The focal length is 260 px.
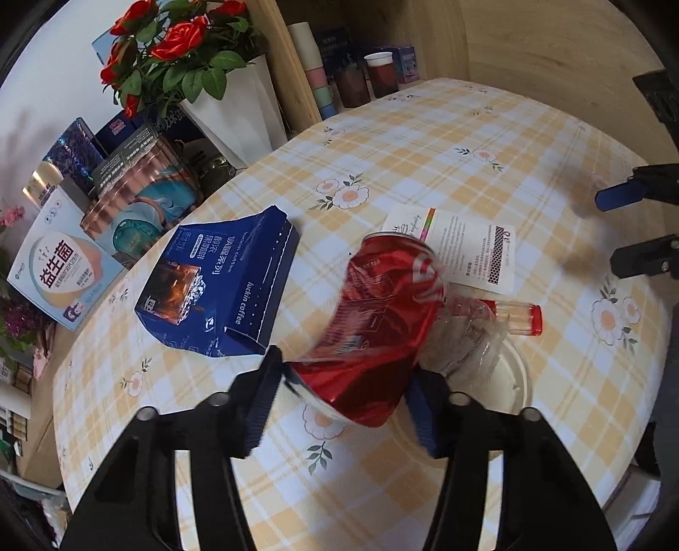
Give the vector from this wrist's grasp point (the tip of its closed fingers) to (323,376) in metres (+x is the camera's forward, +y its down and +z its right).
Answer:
(-0.032, 0.003, -0.005)

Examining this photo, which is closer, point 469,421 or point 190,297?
point 469,421

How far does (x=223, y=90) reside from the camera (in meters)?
0.24

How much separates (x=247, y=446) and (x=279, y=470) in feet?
0.34

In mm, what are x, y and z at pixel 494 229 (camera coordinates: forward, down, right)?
(180, -42, 125)

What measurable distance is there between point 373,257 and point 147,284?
0.23 m

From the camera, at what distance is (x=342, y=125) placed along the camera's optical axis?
0.38m

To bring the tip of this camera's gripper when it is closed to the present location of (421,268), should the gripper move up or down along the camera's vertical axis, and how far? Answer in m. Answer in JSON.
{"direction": "up", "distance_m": 0.041}

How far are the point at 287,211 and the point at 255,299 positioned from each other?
0.13 meters

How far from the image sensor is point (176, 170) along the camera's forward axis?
32.9 cm

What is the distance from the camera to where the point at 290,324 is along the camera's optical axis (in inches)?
7.73

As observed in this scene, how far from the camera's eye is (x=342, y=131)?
14.48 inches

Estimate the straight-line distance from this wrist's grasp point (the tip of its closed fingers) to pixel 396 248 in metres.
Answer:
0.06

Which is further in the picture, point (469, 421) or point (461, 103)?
point (461, 103)

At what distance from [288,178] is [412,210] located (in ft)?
0.60

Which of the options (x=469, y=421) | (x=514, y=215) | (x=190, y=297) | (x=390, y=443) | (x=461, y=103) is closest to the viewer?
(x=469, y=421)

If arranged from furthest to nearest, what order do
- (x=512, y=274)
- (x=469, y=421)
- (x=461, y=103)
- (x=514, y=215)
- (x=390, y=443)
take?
1. (x=461, y=103)
2. (x=514, y=215)
3. (x=512, y=274)
4. (x=390, y=443)
5. (x=469, y=421)

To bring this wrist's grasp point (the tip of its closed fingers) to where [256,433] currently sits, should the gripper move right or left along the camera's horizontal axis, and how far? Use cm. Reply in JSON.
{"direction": "left", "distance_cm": 2.7}

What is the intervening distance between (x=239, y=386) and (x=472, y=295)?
15.0 centimetres

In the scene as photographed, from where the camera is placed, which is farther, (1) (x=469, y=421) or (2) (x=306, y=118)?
(2) (x=306, y=118)

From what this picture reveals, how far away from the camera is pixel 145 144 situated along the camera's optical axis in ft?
1.17

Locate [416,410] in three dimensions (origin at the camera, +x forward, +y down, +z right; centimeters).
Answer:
(8.6, 4.8, 3.0)

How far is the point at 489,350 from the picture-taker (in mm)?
134

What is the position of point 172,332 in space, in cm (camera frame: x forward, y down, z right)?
(20.3, 4.7, -15.3)

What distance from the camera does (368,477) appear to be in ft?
0.40

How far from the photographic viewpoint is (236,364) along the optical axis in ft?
0.62

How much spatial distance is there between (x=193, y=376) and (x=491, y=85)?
2.950 feet
